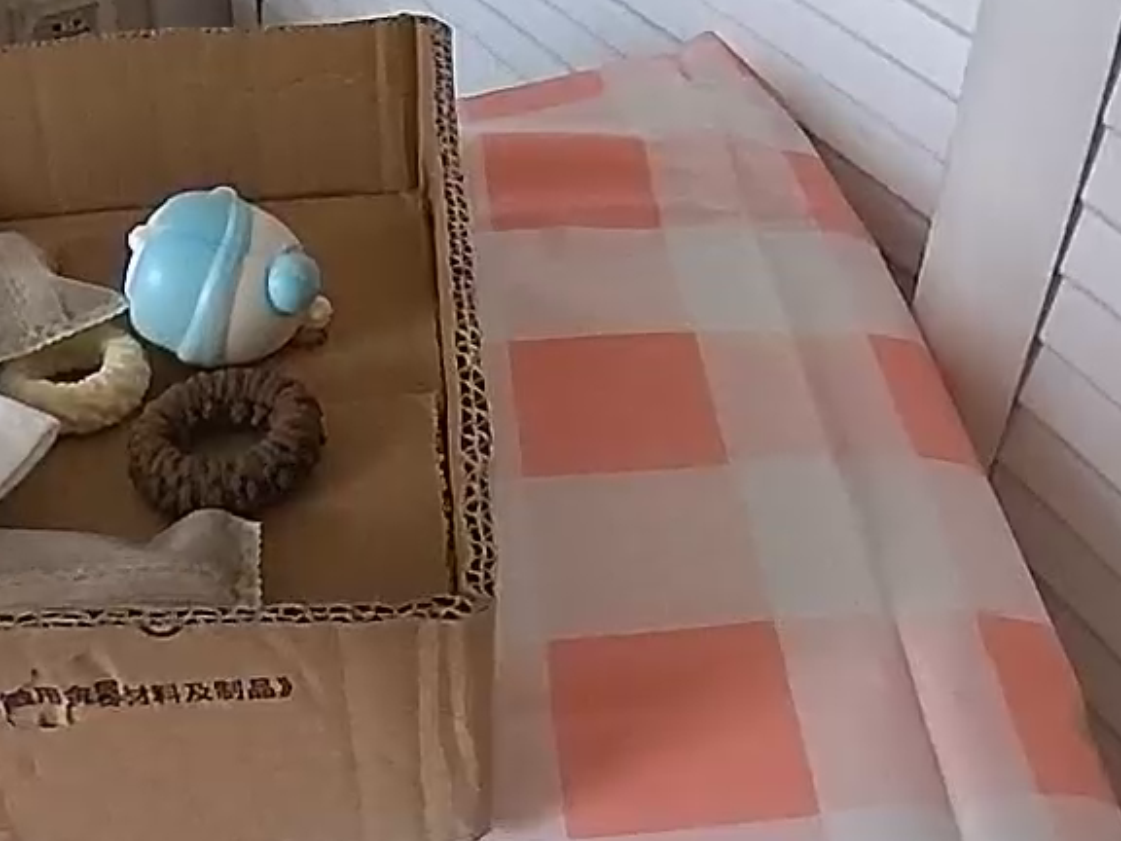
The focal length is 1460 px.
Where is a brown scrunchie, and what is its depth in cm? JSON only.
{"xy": [230, 435], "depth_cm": 36.8}
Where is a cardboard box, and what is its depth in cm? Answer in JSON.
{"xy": [327, 715], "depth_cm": 26.7}
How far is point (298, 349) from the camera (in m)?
0.41
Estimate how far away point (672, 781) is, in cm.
31.7
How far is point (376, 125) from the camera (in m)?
0.45
